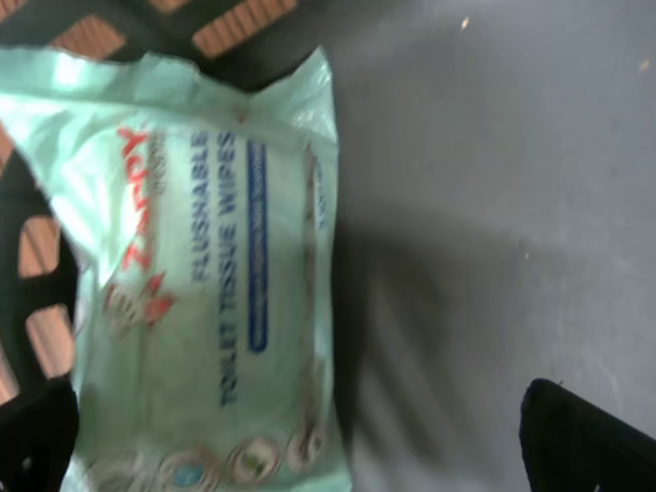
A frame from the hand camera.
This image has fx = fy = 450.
- Depth reading at the point at column 433, row 264?
- 13.5 cm from the camera.
- Is the camera more than 8.5 cm away from the point at column 499, row 166? True or false?
- true
- What depth would a depth sensor at the camera report for the point at column 407, row 338?
- It's roughly 13.8 cm from the lens.
- Depth reading at the point at column 487, row 34?
- Around 12.5 cm.
- Tell me the distance from the viewpoint to the point at column 364, row 443.
- 14.2 cm from the camera.
- What distance separates the point at column 407, row 338 from the point at column 433, row 264?
- ~2.4 cm
- The point at column 489, row 66 — depth?
- I'd say 12.6 cm.
- What's the distance from my viewpoint to the point at column 655, row 242?
- About 12.4 cm.
